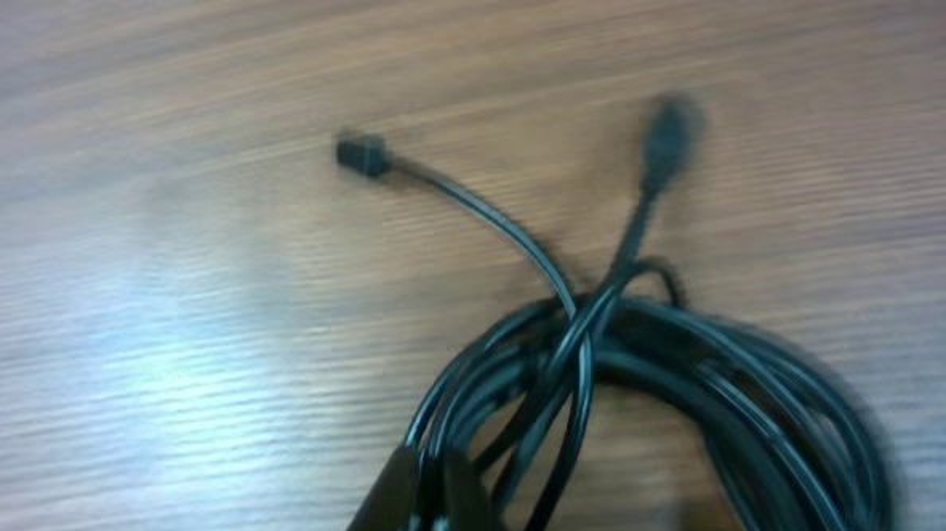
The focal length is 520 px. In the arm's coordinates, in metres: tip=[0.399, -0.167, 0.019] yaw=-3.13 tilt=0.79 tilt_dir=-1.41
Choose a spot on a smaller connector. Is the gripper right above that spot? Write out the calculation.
Smaller connector: pixel (360, 151)
Going straight down, the gripper lands at: (447, 470)
Error right in the picture ≈ -0.025 m
Error up in the picture ≈ 0.086 m
Picture right, in the arm's axes = (cos(yaw), sin(yaw)) = (cos(-3.13), sin(-3.13)) = (-1.000, -0.012)
Picture up, in the arm's axes = (-sin(yaw), cos(yaw)) = (0.012, -1.000)
Move = error right * picture right + error up * picture up = -0.025 * (-1.000, -0.012) + 0.086 * (0.012, -1.000) = (0.026, -0.086) m
Target = tip + move = (0.399, -0.167) + (0.026, -0.086) = (0.425, -0.253) m
Length of the move = sqrt(0.026^2 + (-0.086)^2) = 0.090 m
Lined up (within 0.02 m)? 0.090 >= 0.02, so no
